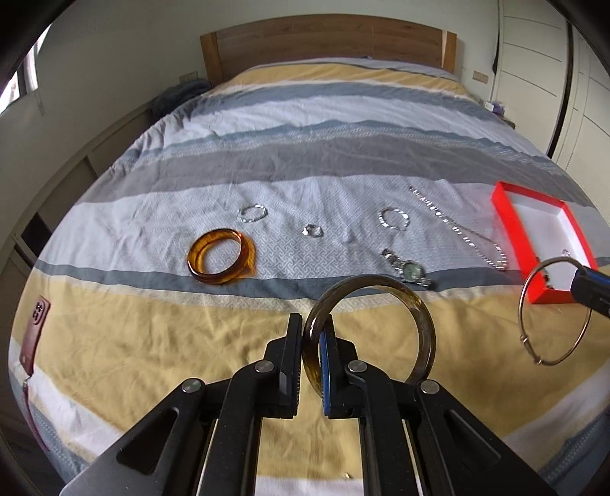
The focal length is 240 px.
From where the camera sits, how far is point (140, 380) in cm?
16.5

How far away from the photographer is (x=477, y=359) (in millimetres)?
161

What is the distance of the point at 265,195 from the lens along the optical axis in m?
0.33

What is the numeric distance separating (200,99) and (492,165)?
1.28 metres

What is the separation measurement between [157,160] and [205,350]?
0.52m

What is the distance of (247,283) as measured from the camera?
0.24 m

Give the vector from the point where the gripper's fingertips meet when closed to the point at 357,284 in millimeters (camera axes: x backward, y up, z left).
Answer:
(13, 22, -24)

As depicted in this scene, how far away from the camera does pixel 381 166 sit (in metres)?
0.36

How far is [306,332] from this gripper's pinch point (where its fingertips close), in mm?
22

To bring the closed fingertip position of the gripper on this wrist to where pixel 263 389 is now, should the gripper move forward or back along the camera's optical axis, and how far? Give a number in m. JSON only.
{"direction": "back", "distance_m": 0.058}

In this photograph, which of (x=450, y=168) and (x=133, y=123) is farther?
(x=133, y=123)

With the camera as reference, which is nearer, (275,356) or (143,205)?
(275,356)

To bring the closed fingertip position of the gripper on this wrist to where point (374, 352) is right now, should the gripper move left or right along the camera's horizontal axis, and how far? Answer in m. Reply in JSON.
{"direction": "right", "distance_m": 0.055}

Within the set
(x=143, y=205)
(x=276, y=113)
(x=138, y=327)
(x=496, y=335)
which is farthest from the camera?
(x=276, y=113)

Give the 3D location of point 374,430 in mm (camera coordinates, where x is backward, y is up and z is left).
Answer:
(-50, -46, -17)

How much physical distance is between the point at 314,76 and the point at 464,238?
1181 mm

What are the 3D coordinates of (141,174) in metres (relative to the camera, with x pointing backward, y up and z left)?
(-0.428, 0.204, 0.404)

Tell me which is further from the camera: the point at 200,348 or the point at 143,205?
the point at 143,205

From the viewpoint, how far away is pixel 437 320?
193mm

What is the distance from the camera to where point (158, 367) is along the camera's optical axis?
176 millimetres

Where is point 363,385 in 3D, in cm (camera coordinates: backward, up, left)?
(-7.0, -4.2, -1.8)

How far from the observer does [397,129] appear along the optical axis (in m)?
0.47

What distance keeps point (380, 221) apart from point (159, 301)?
0.28m

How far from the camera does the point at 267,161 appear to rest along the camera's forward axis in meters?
0.40

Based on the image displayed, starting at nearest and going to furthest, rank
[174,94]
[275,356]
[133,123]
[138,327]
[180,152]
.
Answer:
[275,356] < [138,327] < [180,152] < [133,123] < [174,94]

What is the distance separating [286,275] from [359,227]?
104 mm
